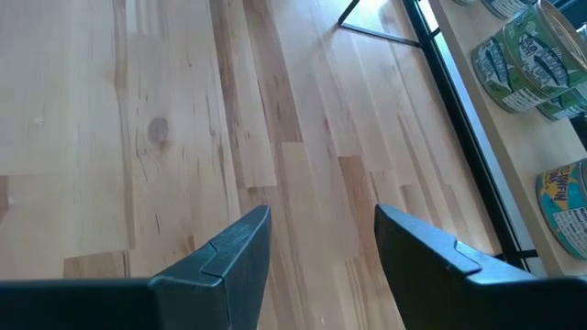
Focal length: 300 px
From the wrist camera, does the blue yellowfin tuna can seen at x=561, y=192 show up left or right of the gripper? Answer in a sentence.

From the hand's current position, the blue yellowfin tuna can seen at x=561, y=192 is to the right.

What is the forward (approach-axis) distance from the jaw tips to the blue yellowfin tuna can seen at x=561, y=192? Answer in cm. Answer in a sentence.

Moving straight along its axis, the tool tip reaches the level of the blue yellowfin tuna can seen at x=561, y=192 after 12.5cm.

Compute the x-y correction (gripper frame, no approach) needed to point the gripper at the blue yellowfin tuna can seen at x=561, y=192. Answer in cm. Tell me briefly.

The gripper should go 20.7cm to the right and 5.2cm down.

